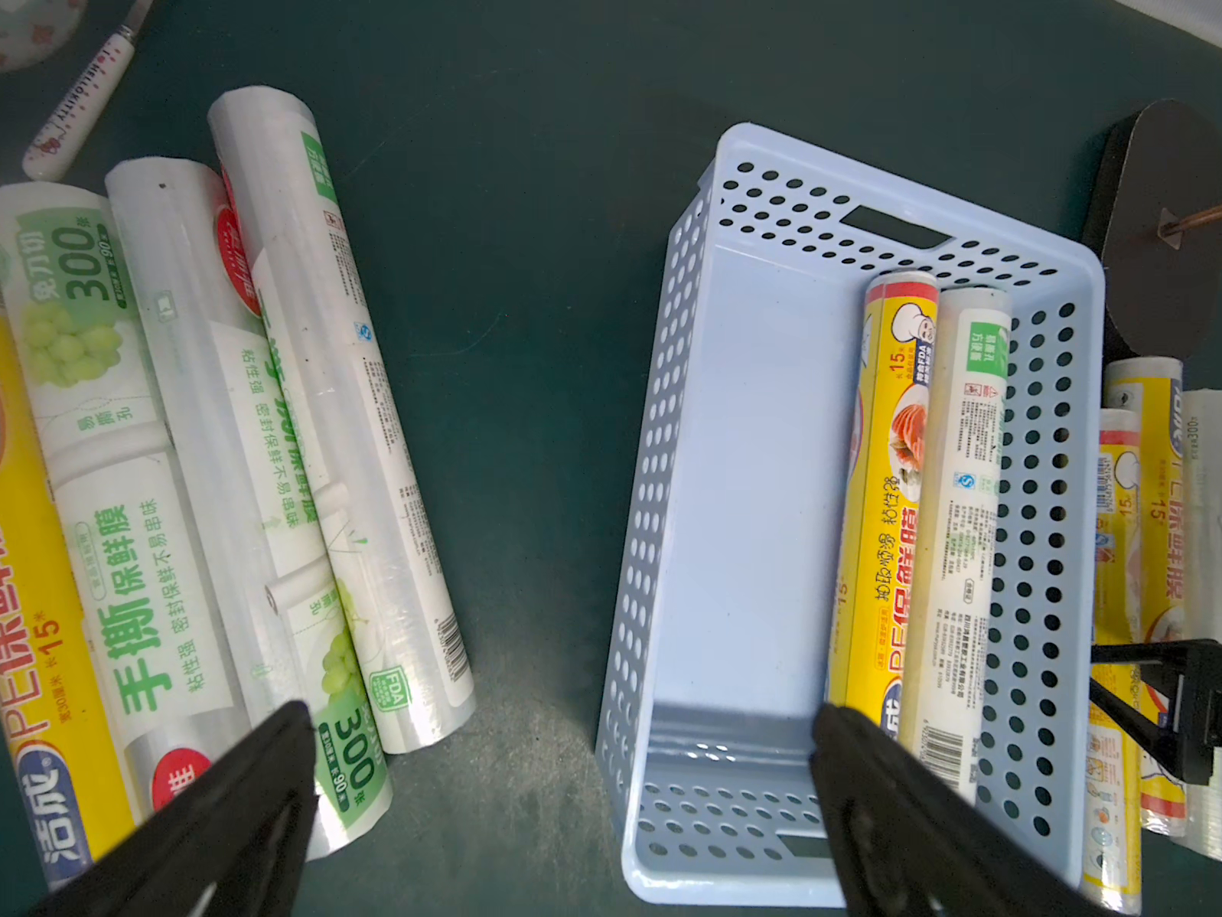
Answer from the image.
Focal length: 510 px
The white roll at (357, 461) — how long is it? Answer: 29.7 centimeters
